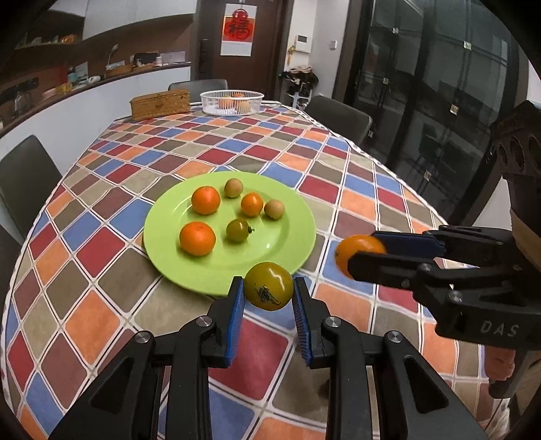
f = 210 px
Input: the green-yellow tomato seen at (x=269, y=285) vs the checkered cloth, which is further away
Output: checkered cloth
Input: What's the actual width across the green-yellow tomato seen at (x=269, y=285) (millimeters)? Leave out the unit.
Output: 28
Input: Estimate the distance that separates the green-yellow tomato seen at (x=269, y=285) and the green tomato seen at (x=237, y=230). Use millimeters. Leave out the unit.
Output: 138
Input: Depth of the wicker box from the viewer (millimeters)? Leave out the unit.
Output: 644
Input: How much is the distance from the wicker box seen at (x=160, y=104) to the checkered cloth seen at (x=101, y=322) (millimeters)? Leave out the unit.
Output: 821
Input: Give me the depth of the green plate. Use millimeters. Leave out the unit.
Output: 248
